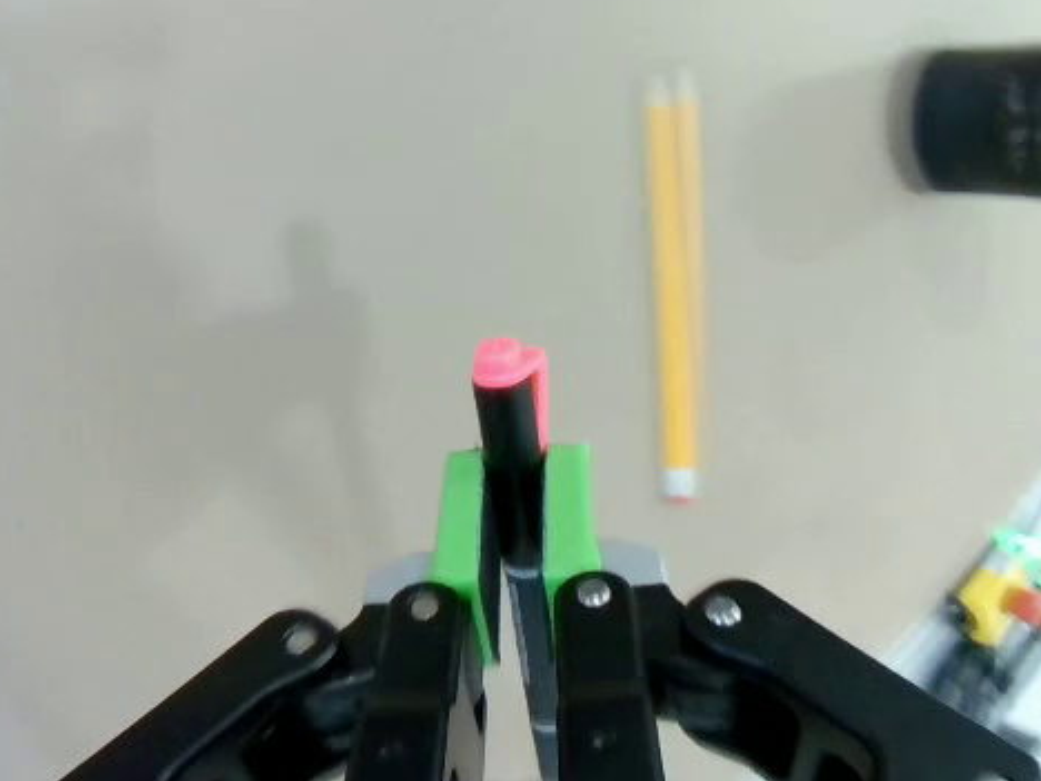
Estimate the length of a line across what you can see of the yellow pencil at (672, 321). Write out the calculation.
Actual size ≈ 17.6 cm
Edges: (660, 85), (682, 498)
Size in pixels = √((682 - 660)² + (498 - 85)²) = 414 px
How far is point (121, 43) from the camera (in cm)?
21.9
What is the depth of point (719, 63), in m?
0.322
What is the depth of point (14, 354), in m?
0.215
